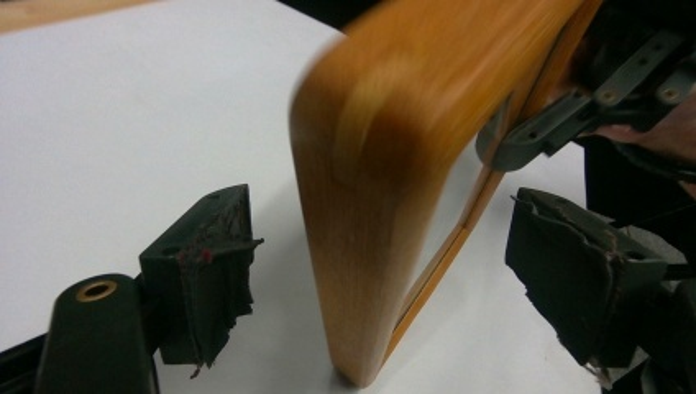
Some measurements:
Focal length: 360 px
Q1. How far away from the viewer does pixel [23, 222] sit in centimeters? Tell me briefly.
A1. 18.7 centimetres.

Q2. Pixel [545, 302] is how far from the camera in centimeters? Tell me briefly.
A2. Estimated at 8.2 centimetres.

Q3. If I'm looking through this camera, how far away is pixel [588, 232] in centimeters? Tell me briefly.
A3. Close to 7.2 centimetres.

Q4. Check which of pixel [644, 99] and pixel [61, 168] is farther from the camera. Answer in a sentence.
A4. Pixel [61, 168] sits farther back.

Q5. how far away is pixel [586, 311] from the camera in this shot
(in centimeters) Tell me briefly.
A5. Somewhere near 7.1 centimetres.

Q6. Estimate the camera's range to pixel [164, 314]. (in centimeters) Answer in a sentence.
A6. It's 6.6 centimetres away.

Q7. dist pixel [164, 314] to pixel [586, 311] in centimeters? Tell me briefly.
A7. Just about 8.2 centimetres.

